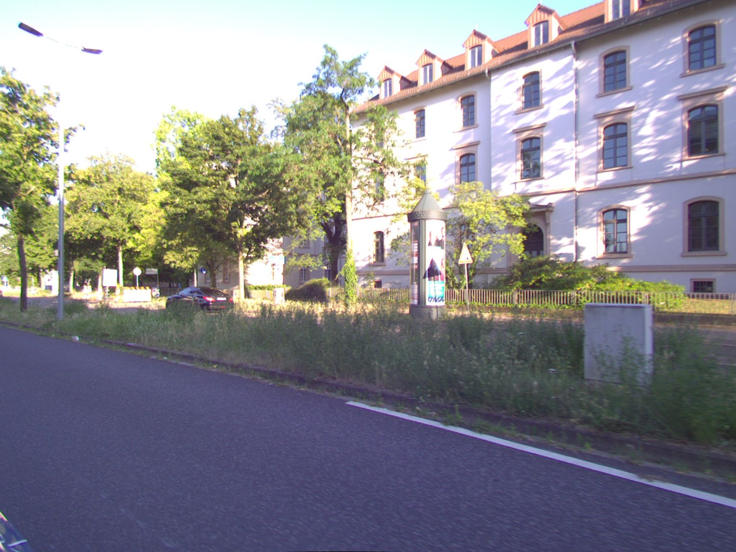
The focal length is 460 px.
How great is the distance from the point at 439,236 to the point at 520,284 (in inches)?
194

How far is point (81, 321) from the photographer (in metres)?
13.1

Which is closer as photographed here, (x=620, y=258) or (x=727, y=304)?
(x=727, y=304)

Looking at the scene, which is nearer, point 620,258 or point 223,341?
point 223,341

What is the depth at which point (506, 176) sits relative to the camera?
85.9ft

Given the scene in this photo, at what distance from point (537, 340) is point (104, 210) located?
51608 mm

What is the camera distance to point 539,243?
1007 inches

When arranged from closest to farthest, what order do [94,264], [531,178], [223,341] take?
[223,341] → [531,178] → [94,264]

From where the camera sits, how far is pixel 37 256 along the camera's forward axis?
217 feet

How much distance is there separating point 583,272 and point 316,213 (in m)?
25.6

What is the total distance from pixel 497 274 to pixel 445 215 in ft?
27.4

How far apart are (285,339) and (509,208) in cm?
1779

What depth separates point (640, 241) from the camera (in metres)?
22.5

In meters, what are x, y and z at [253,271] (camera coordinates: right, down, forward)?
(-11.29, -0.42, 44.52)

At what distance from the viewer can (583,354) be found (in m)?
5.54

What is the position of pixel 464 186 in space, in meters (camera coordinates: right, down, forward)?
(4.92, -4.49, 23.94)

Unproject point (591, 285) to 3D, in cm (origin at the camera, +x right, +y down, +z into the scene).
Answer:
(926, 39, 1960)

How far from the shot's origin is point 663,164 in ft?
72.1

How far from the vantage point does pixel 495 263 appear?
26464 millimetres

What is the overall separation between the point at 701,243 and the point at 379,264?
18480 millimetres

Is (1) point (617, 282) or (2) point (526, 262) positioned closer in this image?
(1) point (617, 282)

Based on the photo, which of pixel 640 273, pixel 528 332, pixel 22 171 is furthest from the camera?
pixel 640 273

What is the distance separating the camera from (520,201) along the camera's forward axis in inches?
838
